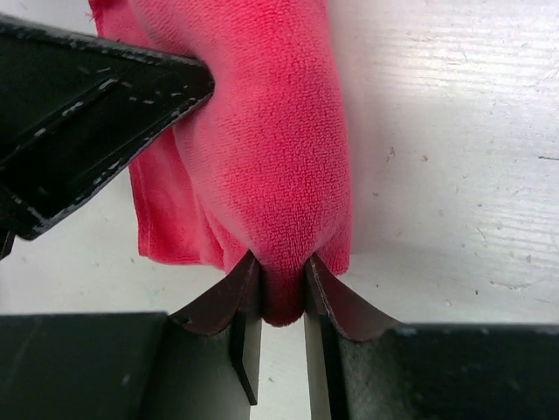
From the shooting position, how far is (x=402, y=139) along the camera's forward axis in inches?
6.11

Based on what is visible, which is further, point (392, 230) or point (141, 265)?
point (141, 265)

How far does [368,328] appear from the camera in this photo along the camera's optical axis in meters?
0.039

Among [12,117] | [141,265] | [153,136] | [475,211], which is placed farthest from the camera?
[141,265]

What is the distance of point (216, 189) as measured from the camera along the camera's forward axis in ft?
0.444

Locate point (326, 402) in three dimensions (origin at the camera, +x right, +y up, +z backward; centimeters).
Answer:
(0.9, -4.2, -7.6)

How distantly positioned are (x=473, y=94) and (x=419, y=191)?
46mm

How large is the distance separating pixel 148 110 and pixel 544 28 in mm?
150

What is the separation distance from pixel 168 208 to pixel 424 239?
0.137 metres

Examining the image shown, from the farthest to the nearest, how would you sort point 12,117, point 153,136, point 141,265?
1. point 141,265
2. point 153,136
3. point 12,117

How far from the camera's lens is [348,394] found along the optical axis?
0.205 feet

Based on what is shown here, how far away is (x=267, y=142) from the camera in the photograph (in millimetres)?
126

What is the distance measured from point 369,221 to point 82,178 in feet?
0.409

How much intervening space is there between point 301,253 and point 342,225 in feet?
0.090

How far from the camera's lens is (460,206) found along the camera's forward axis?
0.505 feet

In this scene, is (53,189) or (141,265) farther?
(141,265)

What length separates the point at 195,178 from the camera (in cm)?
14.5

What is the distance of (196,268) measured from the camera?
0.220 m

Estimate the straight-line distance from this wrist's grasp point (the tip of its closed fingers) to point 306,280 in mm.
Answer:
20

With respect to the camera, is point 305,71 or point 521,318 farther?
point 521,318

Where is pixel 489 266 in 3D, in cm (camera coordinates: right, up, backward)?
(9.4, -2.3, -15.7)

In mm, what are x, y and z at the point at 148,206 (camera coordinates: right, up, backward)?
(-78, 5, -194)

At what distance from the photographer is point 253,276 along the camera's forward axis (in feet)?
0.373

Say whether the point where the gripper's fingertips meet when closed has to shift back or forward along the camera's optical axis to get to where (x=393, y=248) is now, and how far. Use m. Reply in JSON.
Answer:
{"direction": "forward", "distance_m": 0.021}

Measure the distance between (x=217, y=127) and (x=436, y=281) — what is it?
0.410 feet

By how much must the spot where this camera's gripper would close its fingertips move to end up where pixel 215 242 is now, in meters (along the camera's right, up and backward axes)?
(-0.035, 0.004, -0.027)

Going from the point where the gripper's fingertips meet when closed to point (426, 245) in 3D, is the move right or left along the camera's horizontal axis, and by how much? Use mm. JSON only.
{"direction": "right", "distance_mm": 69}
